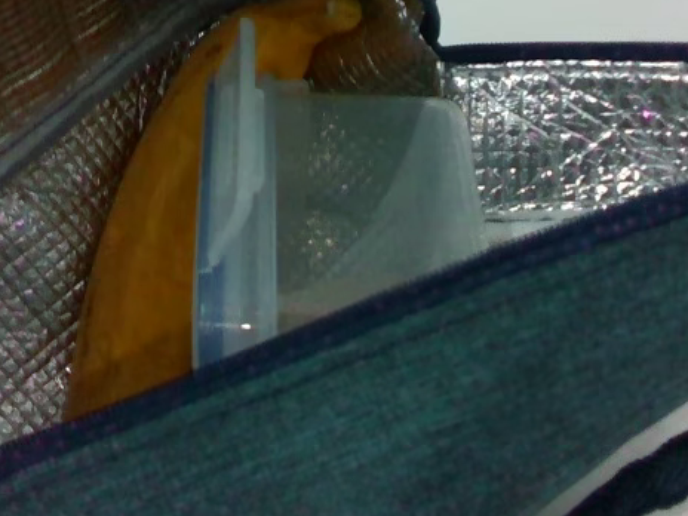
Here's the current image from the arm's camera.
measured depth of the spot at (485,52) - 23.7 centimetres
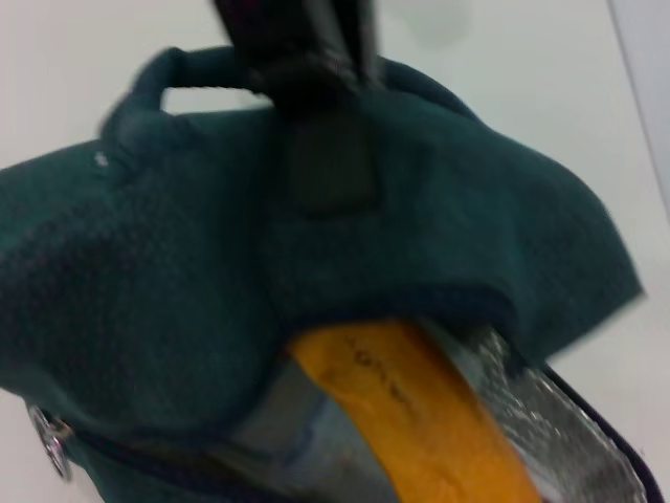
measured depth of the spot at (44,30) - 40.5 centimetres
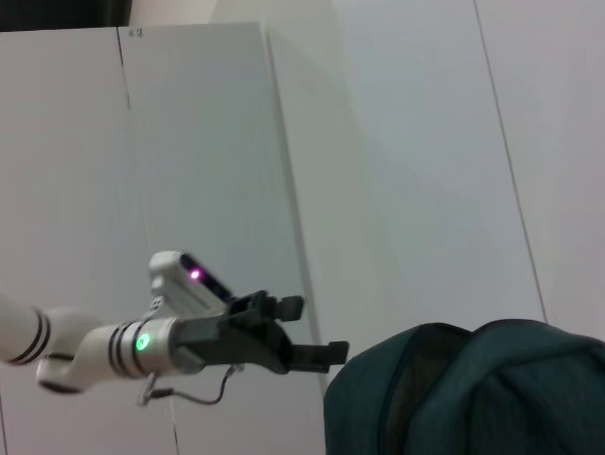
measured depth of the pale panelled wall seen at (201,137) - 155.8 centimetres
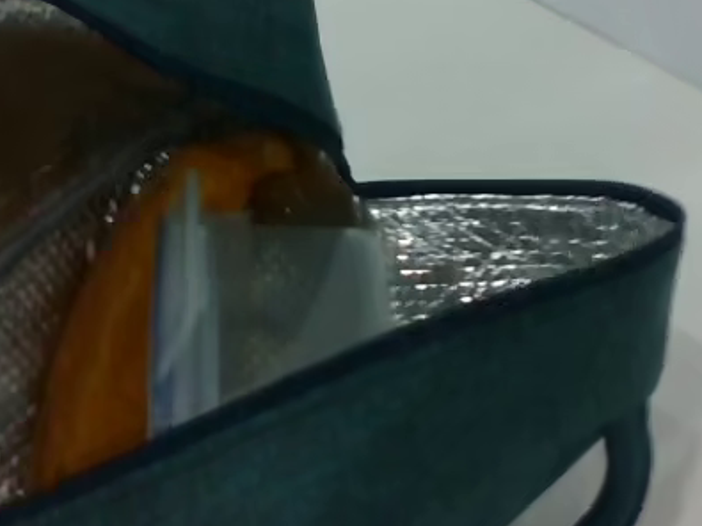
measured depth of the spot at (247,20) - 26.5 centimetres
